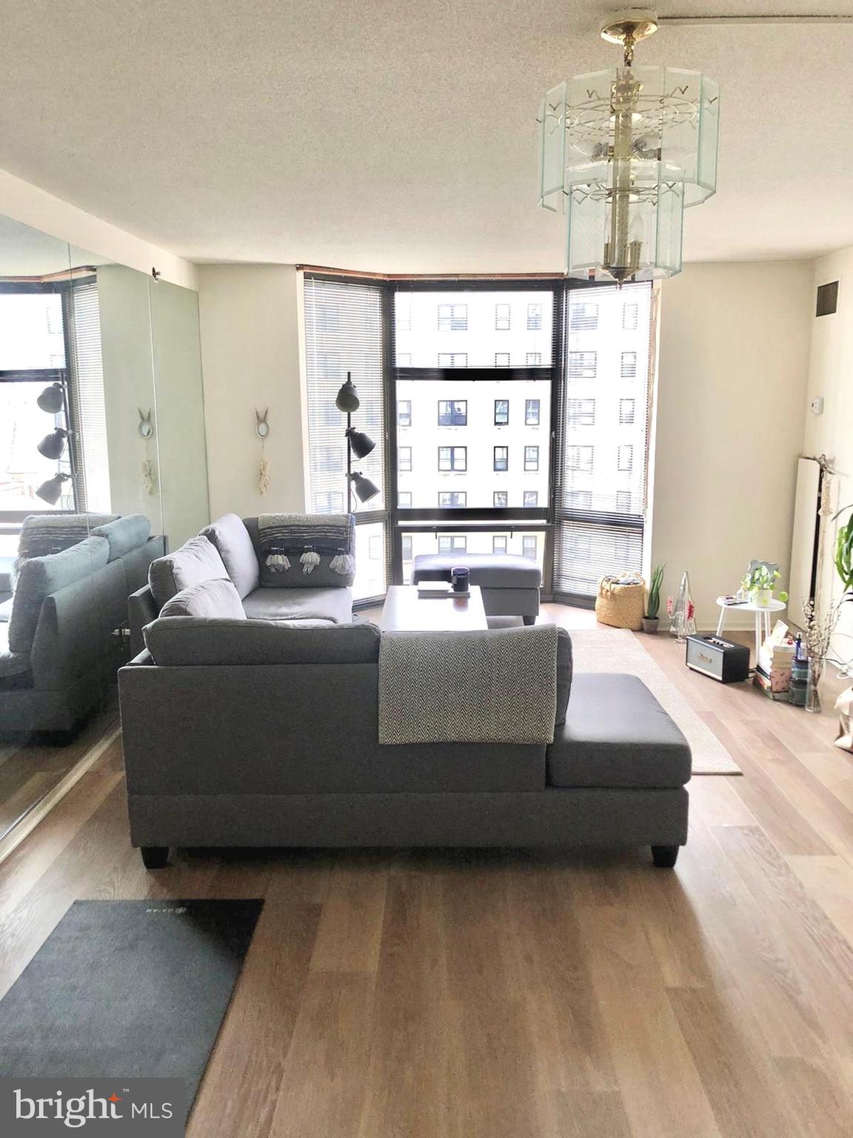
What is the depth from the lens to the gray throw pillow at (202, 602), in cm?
356.2
